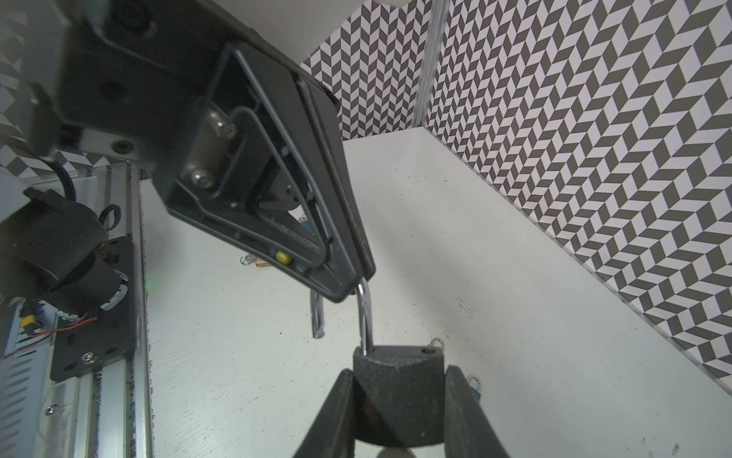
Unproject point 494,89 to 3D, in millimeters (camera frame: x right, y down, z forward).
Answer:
(240, -344, 609)

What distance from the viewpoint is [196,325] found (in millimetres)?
349

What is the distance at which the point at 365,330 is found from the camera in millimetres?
93

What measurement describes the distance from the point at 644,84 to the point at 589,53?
0.339ft

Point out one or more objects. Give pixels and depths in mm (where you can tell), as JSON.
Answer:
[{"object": "shackle", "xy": [366, 313], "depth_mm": 93}, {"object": "padlock", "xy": [395, 365], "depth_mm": 87}, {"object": "free leg", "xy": [317, 317]}, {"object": "table", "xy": [495, 278], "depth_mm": 472}]

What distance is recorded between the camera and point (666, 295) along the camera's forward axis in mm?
447

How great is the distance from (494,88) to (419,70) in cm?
25.1

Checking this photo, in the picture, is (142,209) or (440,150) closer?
(142,209)

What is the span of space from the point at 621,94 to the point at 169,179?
606 millimetres

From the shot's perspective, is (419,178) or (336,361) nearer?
(336,361)

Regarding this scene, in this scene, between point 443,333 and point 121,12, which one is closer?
point 121,12

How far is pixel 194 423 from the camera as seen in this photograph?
286 millimetres

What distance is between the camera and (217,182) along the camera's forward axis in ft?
0.329

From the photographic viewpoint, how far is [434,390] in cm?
8.9

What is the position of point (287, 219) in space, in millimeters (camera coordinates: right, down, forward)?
(-48, -10, 116)

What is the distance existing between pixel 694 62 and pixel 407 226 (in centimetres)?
47.0

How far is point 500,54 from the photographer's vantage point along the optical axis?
573 mm

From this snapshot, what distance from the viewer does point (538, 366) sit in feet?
1.243
